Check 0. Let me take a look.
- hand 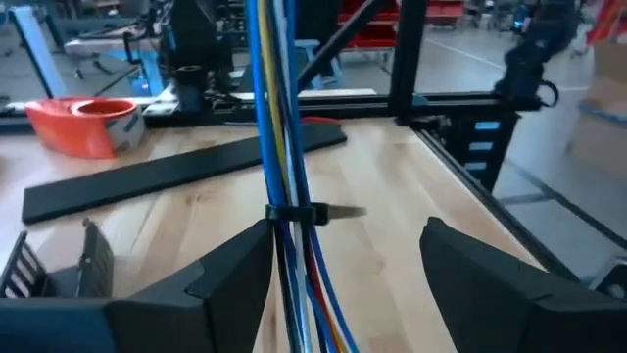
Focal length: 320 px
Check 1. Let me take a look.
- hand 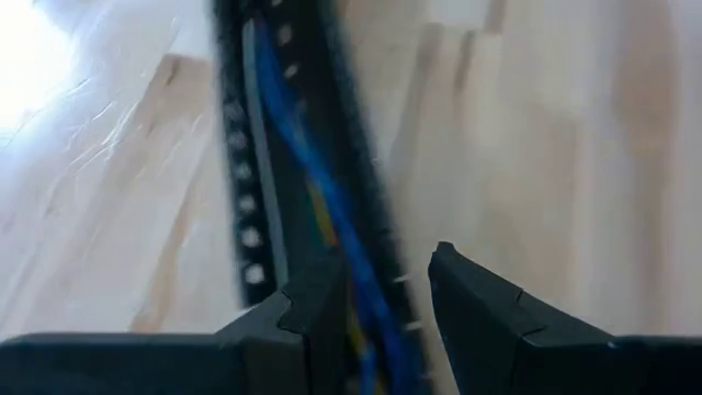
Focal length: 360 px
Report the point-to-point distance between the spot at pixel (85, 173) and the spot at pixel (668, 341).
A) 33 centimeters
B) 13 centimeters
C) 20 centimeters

C)

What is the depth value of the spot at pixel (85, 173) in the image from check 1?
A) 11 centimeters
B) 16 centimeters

B)

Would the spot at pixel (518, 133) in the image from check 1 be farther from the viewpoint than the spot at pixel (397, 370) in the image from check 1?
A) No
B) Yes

B)

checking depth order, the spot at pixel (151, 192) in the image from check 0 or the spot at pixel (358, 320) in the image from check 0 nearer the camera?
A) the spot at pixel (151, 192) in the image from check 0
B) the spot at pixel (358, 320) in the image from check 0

B)

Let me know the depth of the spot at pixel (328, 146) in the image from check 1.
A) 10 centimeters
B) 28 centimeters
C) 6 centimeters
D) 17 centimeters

D)

